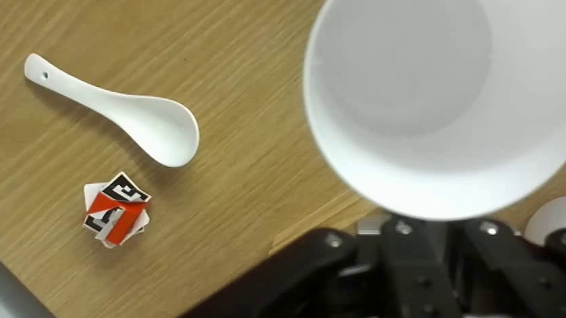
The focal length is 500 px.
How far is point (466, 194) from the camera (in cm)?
12.9
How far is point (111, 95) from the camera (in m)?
0.33
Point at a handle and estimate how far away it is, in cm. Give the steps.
Location: (45, 75)
Edge pixels: (24, 63), (105, 103)
Size in the image = √((105 - 24)² + (103 - 63)²) = 90 px
Real size ≈ 6.4 cm
Distance = focal length · real size / size in the image = 500 · 6.4 / 90 = 35.6 cm
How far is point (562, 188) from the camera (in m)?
0.36
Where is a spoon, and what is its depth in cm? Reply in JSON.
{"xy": [154, 117], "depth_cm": 33.7}
